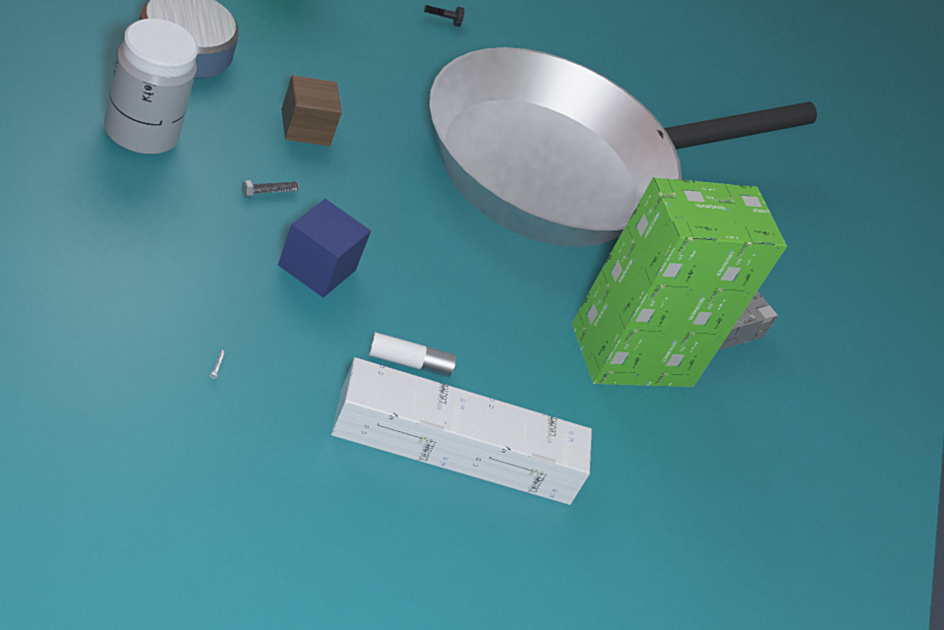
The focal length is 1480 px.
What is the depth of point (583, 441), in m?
1.085
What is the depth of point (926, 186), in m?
1.552
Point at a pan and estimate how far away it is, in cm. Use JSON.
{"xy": [563, 143], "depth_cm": 138.8}
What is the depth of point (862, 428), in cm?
125.8
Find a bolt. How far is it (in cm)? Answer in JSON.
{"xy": [447, 14], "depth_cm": 145.6}
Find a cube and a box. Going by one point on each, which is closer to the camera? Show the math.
Cube: pixel (311, 110), depth ≈ 124.7 cm
Box: pixel (677, 283), depth ≈ 111.3 cm
Compare the depths: 111.3 < 124.7
Answer: box
